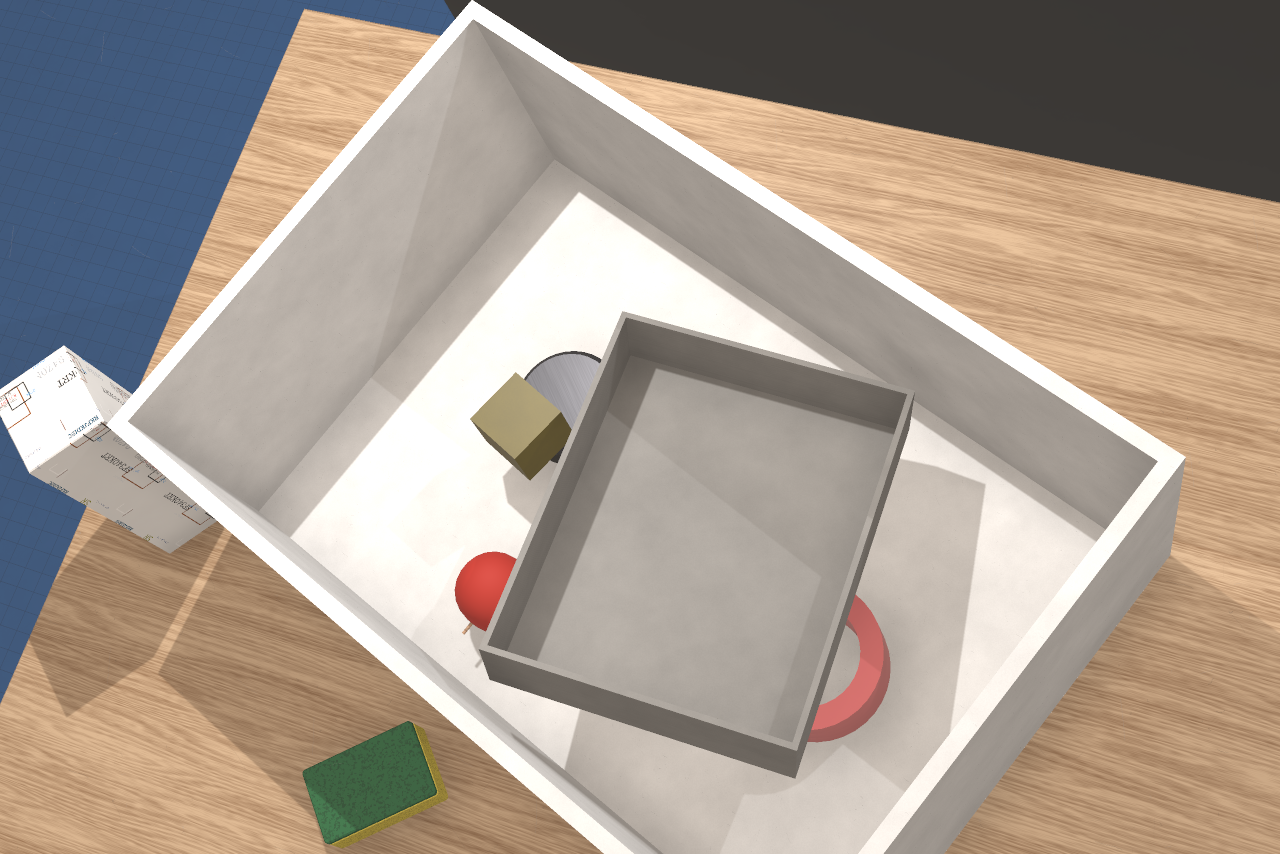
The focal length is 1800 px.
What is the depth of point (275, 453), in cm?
142.4
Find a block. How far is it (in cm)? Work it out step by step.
Position in the image: (522, 426)
Edge pixels: (498, 451), (547, 401)
Size in the image = sqrt((547 - 498)^2 + (451 - 401)^2) = 70 px
True size: about 5.2 cm
Depth = focal length * true size / size in the image = 1800 * 5.2 / 70 = 133.7 cm
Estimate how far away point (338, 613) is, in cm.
117.0
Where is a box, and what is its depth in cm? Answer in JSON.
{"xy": [97, 451], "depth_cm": 129.2}
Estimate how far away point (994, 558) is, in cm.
130.4
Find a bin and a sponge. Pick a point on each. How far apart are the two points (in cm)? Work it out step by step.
Bin: at (701, 542), depth: about 127.2 cm
Sponge: at (374, 785), depth: about 132.3 cm
Offset in the image plane: about 29.9 cm
Depth offset = 132.3 - 127.2 = 5.1 cm
Straight-line distance = sqrt(offset in the image plane^2 + depth offset^2) = sqrt(29.9^2 + 5.1^2) = 30.3 cm
